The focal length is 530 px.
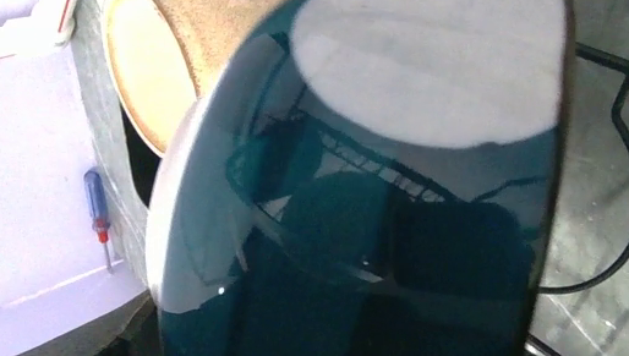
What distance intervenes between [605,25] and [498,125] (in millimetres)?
87

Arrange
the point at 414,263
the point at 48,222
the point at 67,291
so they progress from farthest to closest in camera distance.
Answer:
the point at 67,291, the point at 48,222, the point at 414,263

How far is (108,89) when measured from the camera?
475mm

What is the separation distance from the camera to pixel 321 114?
0.273 ft

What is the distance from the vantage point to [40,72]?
519mm

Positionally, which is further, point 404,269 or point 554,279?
point 554,279

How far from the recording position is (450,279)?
0.07 metres

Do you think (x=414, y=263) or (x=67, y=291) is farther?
(x=67, y=291)

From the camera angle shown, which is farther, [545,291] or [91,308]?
[91,308]

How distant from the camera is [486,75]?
0.283 ft

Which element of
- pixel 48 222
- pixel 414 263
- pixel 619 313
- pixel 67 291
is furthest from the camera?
pixel 67 291

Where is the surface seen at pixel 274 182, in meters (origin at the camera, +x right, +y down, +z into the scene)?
(-0.006, 0.001, 0.081)

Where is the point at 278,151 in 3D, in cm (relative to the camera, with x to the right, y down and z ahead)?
(-0.6, -0.4, 8.3)

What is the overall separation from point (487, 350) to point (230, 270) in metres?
0.04

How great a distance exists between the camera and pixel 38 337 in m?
0.61

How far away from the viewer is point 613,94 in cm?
14.8

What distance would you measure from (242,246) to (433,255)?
0.095 ft

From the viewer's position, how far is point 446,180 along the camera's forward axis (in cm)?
7.8

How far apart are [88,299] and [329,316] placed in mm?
662

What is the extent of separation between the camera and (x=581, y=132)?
0.16m

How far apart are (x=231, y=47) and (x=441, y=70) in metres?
0.07

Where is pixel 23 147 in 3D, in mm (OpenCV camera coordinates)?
(-300, -31, 548)
